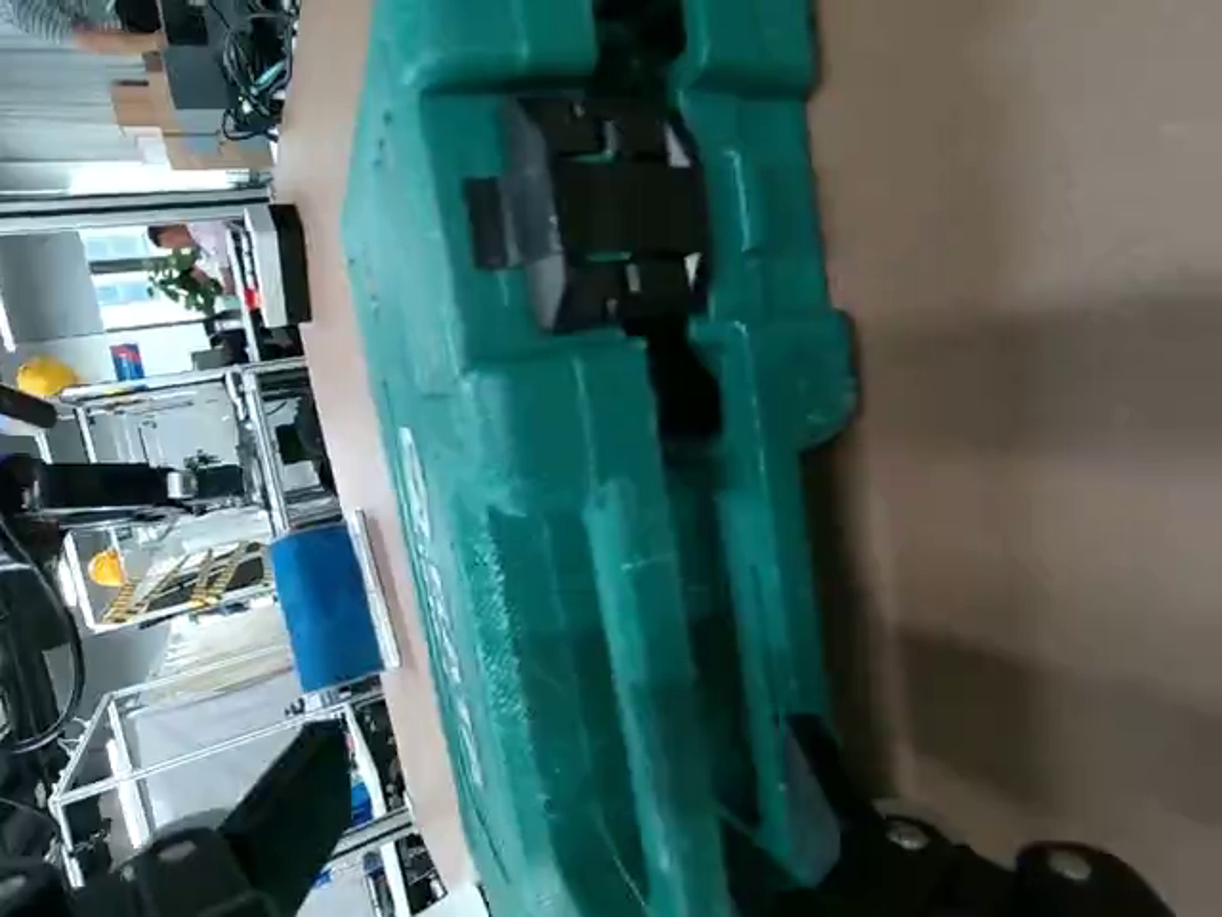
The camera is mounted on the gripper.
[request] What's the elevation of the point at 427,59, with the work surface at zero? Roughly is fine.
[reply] It's 9 cm up.
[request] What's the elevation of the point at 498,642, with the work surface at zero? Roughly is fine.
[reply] It's 9 cm up.
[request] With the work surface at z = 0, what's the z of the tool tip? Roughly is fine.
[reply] I'd estimate 9 cm.
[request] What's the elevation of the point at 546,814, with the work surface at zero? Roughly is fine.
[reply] Its height is 9 cm.
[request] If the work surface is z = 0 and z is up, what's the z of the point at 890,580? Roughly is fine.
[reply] Its height is 0 cm.
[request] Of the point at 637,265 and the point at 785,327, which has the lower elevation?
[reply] It's the point at 785,327.
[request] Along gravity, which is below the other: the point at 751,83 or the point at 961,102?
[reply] It's the point at 961,102.
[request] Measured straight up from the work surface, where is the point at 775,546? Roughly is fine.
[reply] It's 4 cm up.
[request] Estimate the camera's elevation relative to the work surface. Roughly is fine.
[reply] It's 14 cm up.
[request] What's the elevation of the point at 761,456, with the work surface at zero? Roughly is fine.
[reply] Its height is 4 cm.
